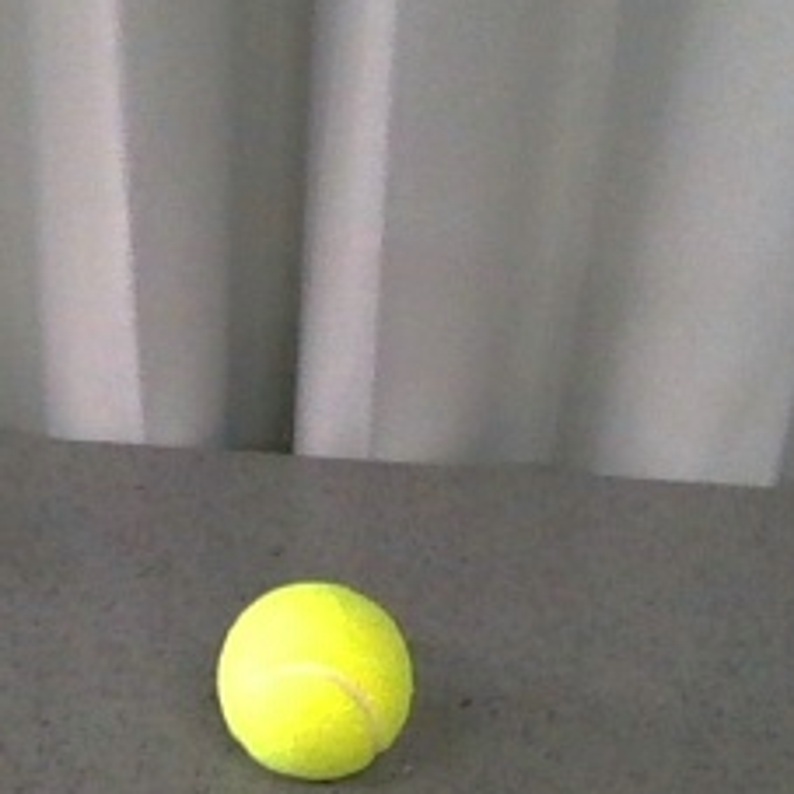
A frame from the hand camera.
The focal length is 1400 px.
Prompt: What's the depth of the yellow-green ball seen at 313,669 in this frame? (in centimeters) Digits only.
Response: 45.3

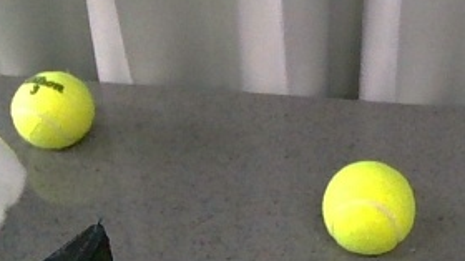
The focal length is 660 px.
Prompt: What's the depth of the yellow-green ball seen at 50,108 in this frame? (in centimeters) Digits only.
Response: 55.6

